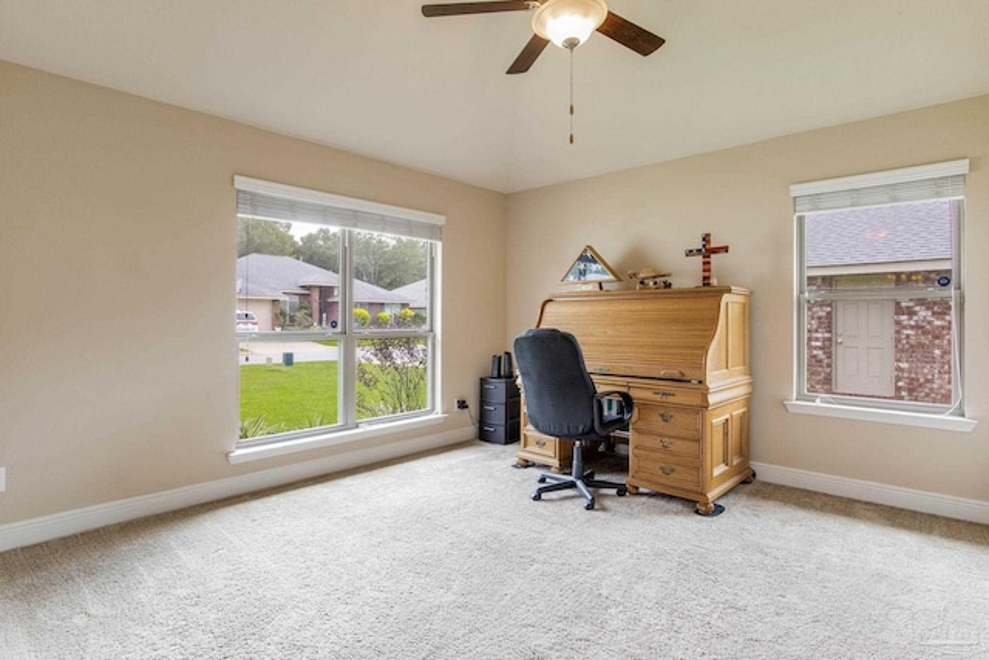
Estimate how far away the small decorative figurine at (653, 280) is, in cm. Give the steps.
Edge pixels: (628, 277), (671, 277)
Real size: about 33.1 cm
Size in pixels = 671 - 628 = 43 px
Focal length: about 500 px
Distance from the camera = focal length * real size / size in pixels = 500 * 33.1 / 43 = 384.9 cm
